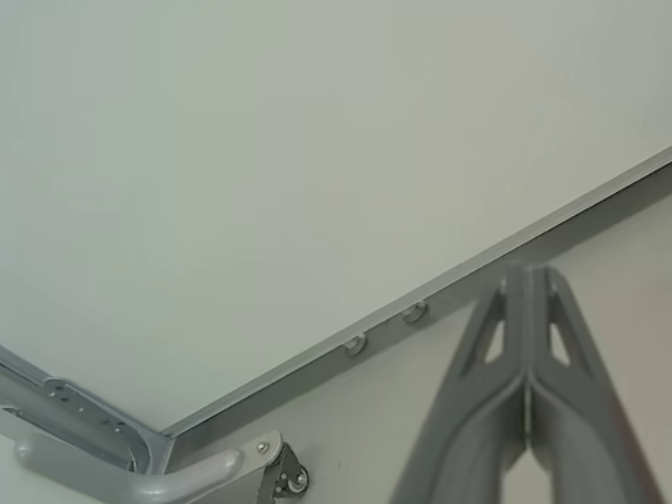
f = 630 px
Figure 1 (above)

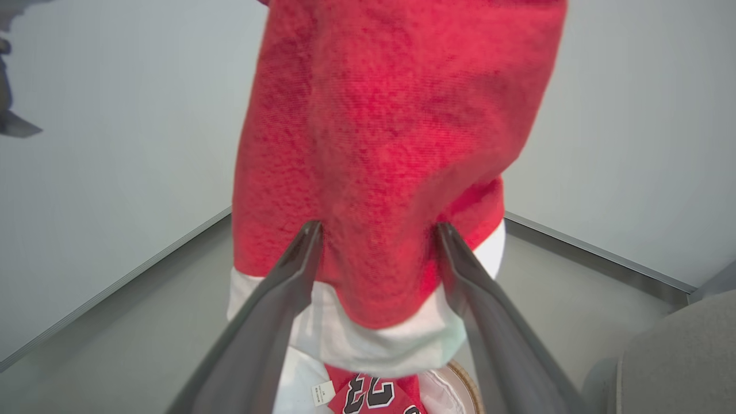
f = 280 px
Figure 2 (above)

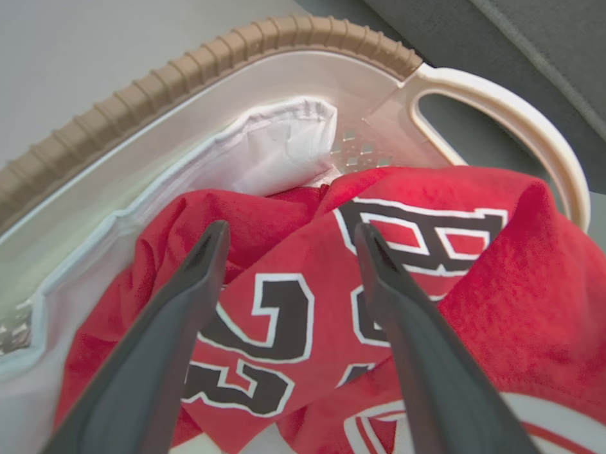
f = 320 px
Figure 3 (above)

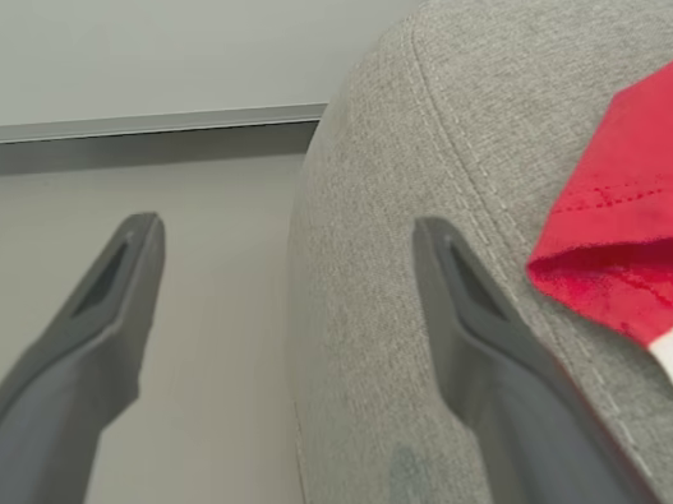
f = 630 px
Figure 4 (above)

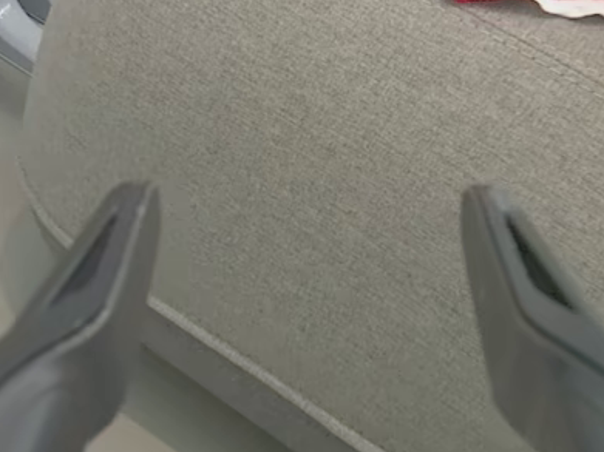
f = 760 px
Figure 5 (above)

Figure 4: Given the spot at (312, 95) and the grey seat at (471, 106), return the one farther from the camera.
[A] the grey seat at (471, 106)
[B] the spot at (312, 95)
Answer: [B]
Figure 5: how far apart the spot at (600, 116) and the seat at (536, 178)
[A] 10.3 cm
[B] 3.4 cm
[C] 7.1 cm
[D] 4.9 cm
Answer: [B]
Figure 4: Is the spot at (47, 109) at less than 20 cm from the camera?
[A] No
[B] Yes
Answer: [A]
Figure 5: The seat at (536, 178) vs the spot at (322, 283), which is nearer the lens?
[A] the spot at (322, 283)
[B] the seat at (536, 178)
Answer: [B]
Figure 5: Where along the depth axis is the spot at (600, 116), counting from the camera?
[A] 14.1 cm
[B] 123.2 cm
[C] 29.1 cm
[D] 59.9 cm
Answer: [C]
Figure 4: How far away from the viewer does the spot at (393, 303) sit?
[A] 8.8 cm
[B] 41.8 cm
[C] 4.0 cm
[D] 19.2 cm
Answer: [D]
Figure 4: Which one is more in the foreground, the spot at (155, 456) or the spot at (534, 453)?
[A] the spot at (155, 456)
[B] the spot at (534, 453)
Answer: [B]
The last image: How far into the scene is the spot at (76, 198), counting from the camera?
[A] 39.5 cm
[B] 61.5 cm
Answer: [A]
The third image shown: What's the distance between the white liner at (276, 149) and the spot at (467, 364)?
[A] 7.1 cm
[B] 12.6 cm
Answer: [B]
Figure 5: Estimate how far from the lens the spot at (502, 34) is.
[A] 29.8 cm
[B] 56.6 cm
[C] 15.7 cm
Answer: [A]
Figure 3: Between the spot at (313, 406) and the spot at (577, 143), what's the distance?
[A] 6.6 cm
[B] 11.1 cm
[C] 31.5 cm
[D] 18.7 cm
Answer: [C]
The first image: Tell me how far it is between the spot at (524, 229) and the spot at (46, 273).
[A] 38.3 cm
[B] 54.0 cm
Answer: [B]
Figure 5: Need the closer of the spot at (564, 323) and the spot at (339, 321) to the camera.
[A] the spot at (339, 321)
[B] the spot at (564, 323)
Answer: [B]
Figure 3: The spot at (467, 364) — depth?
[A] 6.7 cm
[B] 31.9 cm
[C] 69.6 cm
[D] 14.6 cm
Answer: [A]
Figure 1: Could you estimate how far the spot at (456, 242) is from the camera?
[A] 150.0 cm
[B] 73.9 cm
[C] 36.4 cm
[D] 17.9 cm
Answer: [B]
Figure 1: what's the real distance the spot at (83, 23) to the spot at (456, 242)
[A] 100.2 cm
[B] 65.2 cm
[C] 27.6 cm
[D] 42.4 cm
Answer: [D]
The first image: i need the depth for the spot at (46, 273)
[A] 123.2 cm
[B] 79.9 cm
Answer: [B]
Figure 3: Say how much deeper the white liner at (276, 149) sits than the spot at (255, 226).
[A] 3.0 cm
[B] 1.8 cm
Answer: [A]
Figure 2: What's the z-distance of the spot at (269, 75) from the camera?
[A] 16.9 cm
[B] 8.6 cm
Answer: [B]
